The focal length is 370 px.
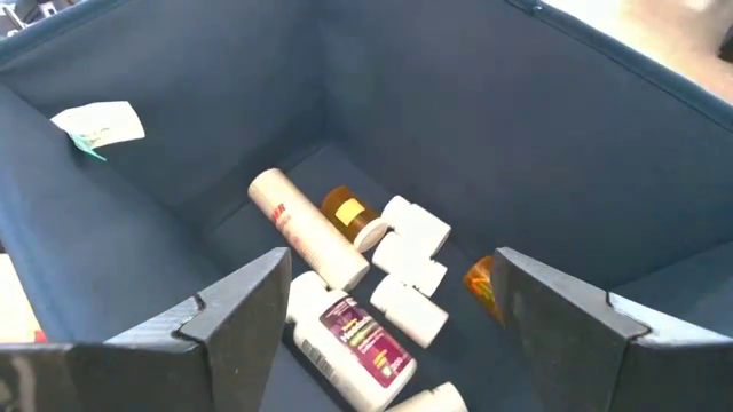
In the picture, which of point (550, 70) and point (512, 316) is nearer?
point (512, 316)

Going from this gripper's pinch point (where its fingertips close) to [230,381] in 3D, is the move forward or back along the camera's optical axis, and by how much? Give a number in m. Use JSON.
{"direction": "back", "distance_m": 0.041}

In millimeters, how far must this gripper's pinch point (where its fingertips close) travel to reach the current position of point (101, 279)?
162

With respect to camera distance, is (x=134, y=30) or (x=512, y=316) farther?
(x=134, y=30)

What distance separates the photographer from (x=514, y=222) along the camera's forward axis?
346mm

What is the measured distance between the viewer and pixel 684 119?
8.05 inches

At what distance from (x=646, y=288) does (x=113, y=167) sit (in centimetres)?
40.9

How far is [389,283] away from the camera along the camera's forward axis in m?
0.364

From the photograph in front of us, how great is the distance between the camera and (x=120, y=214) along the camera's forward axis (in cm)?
25.9

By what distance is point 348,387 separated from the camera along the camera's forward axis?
11.05 inches

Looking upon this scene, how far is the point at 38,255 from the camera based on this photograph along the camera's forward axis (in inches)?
6.23

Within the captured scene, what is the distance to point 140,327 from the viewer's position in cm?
6.2

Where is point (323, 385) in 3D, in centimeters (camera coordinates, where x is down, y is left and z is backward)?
(15.8, 3.7, -32.8)

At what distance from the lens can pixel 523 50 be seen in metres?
0.255

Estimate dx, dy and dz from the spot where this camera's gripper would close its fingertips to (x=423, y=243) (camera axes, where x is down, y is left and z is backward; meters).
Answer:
(0.020, -0.049, -0.279)

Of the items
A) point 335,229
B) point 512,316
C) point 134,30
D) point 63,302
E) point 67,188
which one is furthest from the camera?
point 335,229

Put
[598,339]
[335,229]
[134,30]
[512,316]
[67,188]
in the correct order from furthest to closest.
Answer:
[335,229]
[134,30]
[67,188]
[512,316]
[598,339]

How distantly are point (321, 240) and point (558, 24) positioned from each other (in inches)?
10.46

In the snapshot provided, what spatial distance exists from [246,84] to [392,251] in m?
0.216

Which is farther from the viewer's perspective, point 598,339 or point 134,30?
point 134,30

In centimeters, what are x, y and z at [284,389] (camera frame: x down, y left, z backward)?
(13.4, 5.9, -27.0)

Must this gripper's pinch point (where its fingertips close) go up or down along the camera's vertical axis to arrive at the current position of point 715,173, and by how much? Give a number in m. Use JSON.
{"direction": "up", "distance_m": 0.036}

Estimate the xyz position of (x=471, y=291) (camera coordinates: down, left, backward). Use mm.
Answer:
(90, -110, -390)

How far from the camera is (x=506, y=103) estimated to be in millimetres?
285

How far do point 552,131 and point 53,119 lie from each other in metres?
0.349

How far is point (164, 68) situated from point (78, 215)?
13.7 centimetres

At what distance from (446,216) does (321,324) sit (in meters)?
0.184
